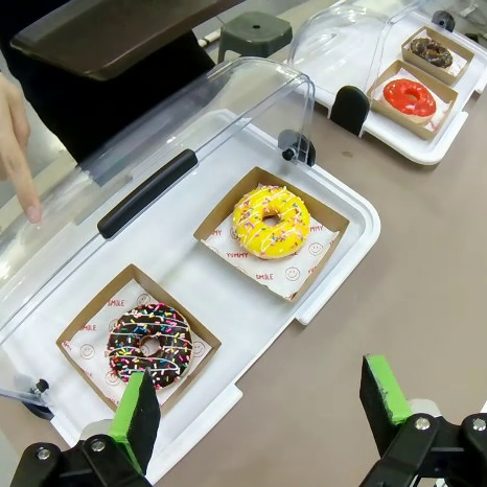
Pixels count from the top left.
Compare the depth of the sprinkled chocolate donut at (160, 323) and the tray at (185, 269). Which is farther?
The tray.
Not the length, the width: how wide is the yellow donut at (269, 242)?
About 0.091 meters.
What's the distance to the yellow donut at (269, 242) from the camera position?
About 0.433 meters.
